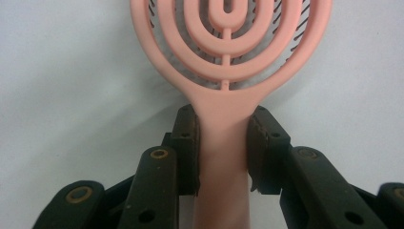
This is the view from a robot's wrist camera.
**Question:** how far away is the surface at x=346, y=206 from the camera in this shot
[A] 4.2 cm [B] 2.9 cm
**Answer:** [A] 4.2 cm

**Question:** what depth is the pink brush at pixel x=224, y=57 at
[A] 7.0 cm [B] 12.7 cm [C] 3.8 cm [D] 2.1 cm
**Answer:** [A] 7.0 cm

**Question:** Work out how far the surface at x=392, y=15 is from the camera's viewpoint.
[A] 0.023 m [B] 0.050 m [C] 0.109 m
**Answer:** [C] 0.109 m

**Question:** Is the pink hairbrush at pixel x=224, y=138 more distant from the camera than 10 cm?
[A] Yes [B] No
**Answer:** [B] No

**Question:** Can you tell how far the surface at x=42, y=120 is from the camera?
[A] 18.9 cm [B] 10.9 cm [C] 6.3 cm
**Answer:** [B] 10.9 cm

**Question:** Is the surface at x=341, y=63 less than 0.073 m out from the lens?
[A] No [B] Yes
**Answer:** [A] No

